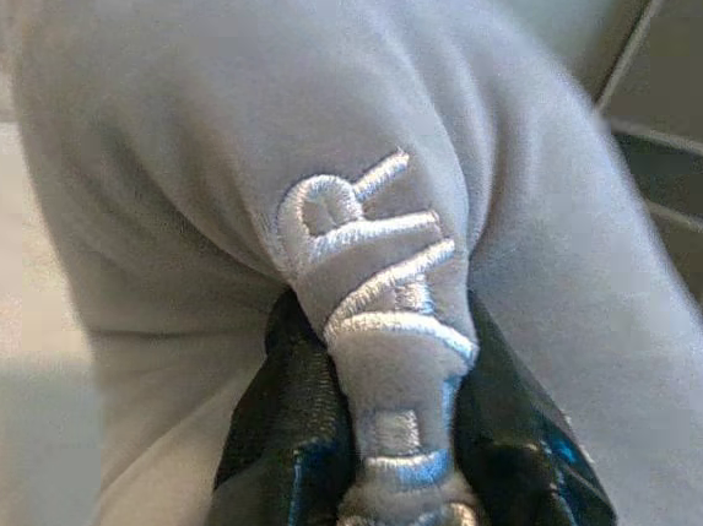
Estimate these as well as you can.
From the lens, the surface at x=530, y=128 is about 10.7 centimeters away.
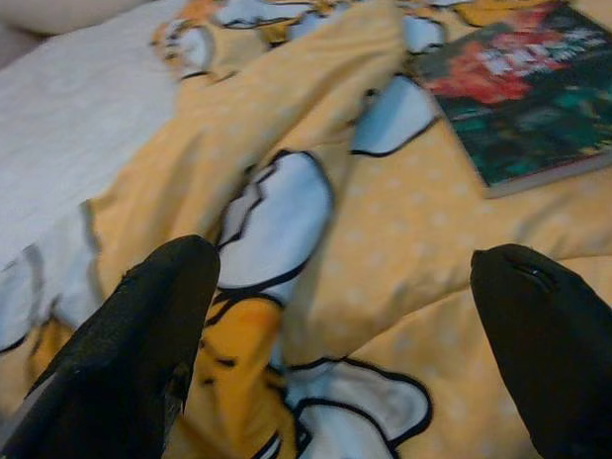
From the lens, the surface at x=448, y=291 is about 24.6 centimeters away.
